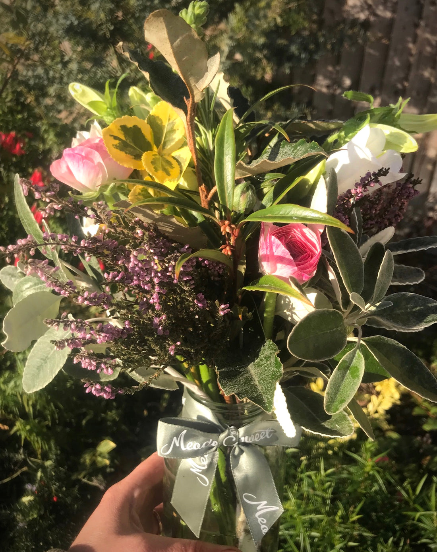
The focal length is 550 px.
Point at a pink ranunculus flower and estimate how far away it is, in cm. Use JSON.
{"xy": [88, 166], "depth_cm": 30.7}
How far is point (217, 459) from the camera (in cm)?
40.7
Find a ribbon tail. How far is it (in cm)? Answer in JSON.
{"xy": [256, 490], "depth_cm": 39.9}
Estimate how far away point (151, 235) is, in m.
0.302
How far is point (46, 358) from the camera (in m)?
0.350
